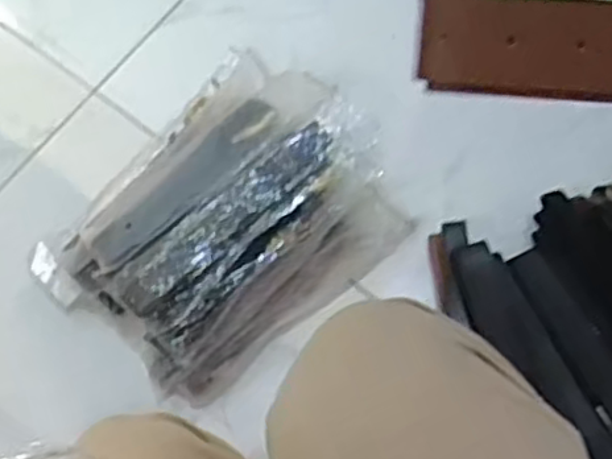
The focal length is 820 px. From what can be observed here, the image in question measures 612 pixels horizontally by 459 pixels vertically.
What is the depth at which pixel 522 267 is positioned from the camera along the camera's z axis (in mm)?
893

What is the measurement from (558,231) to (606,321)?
10.6 cm

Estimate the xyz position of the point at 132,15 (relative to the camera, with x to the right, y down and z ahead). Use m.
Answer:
(-0.217, -0.268, 1.029)

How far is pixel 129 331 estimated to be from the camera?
0.882 m

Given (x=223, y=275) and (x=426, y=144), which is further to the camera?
(x=426, y=144)

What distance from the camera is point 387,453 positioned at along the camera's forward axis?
0.324 metres

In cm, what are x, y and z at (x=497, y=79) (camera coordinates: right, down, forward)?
(7.0, -5.5, 29.6)

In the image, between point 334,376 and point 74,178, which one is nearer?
point 334,376

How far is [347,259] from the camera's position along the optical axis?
0.886 meters

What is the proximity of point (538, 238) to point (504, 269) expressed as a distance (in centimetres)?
6.2

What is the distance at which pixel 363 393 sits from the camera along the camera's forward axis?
0.334 m

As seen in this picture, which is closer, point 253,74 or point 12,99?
point 253,74

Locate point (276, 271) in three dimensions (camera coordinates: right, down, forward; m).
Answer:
(-0.031, 0.043, 0.857)

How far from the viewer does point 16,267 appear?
2.932ft

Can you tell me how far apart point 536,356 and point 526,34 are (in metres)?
0.598

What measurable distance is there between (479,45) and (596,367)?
0.630m

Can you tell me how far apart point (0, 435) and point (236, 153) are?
1.238 ft

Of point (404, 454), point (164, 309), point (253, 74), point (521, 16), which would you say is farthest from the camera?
point (253, 74)

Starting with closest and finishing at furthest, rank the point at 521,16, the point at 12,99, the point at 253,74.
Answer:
the point at 521,16
the point at 253,74
the point at 12,99

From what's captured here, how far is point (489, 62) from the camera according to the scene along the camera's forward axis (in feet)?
0.966

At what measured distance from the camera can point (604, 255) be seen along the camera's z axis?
33.93 inches

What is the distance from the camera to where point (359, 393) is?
13.16 inches

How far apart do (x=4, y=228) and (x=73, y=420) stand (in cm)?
22.2
